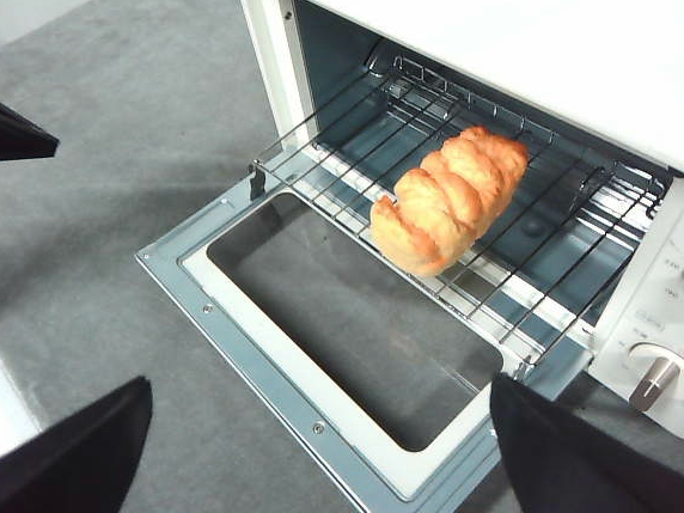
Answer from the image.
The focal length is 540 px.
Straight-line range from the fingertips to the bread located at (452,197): 23cm.
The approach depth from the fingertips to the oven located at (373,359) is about 24cm.
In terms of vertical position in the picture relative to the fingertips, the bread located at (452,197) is further up.
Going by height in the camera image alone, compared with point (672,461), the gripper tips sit higher.
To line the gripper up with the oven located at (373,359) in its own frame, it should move 4cm right and 14cm down.
